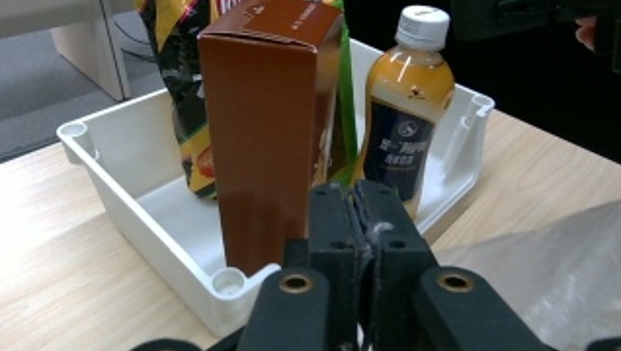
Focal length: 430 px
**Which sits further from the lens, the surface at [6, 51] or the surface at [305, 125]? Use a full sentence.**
When the surface at [305, 125] and the surface at [6, 51] are compared by camera distance, the farther is the surface at [6, 51].

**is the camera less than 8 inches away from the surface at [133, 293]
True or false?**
false

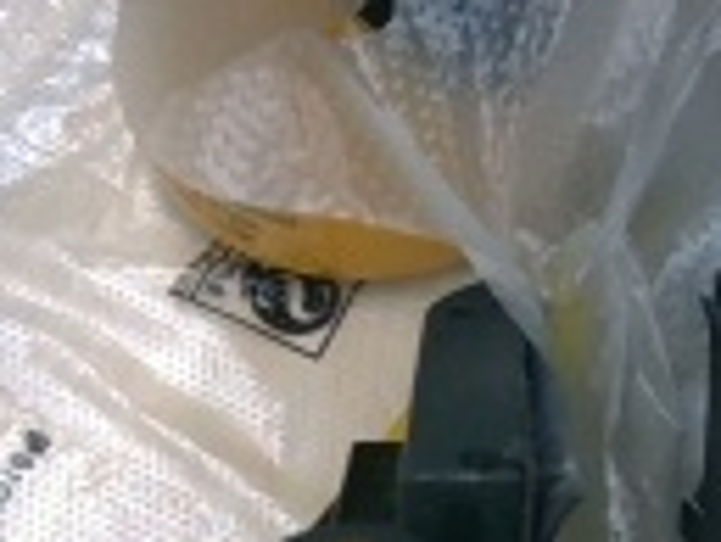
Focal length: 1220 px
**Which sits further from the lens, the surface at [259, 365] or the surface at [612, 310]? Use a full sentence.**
When the surface at [612, 310] and the surface at [259, 365] are compared by camera distance, the farther is the surface at [259, 365].

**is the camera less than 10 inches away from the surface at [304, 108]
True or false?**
true

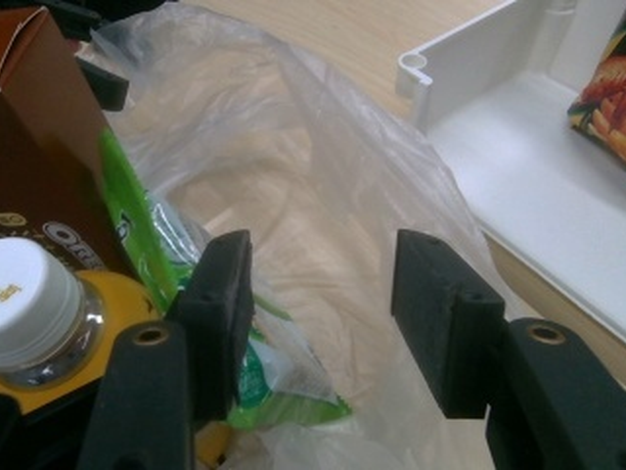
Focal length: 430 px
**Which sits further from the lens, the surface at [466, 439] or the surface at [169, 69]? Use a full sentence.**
When the surface at [169, 69] and the surface at [466, 439] are compared by camera distance, the farther is the surface at [169, 69].

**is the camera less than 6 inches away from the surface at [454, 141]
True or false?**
false

